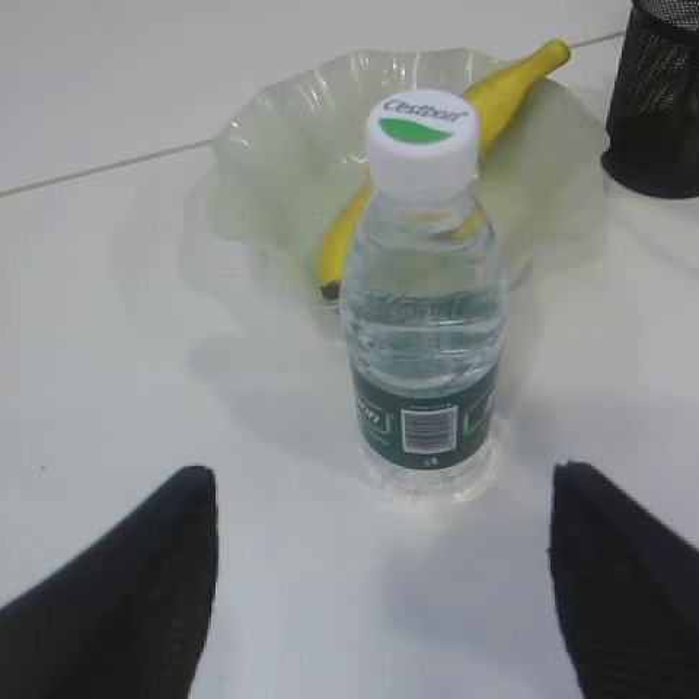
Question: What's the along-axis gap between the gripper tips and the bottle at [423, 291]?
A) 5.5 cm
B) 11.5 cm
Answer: B) 11.5 cm

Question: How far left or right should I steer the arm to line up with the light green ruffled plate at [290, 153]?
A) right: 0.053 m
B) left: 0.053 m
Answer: B) left: 0.053 m

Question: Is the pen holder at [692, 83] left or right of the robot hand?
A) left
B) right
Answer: B) right

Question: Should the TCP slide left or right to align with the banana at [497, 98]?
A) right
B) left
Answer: A) right

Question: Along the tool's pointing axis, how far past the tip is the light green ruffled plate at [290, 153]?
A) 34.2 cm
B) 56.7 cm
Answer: A) 34.2 cm

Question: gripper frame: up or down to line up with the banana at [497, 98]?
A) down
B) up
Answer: B) up

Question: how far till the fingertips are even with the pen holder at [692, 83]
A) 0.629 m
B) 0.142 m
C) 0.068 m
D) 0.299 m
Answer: D) 0.299 m

